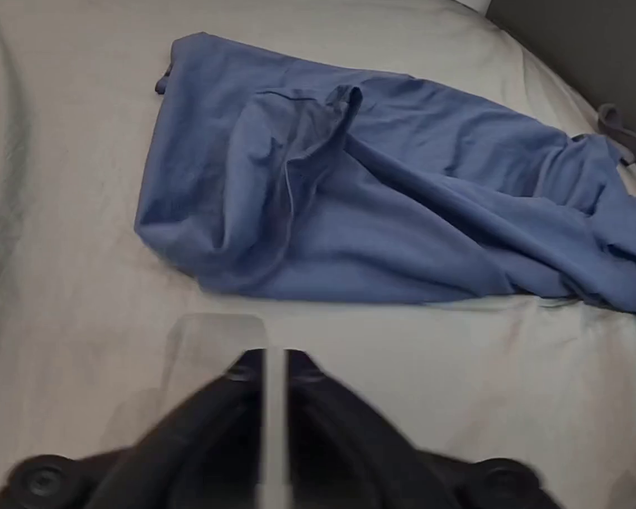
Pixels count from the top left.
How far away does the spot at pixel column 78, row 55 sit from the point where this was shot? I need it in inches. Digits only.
9
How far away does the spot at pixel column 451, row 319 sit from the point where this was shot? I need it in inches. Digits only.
7
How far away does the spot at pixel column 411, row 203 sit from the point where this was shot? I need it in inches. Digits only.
7
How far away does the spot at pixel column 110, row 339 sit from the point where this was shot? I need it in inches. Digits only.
5
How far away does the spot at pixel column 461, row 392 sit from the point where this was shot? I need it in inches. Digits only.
6
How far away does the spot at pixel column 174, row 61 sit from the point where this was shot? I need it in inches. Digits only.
9
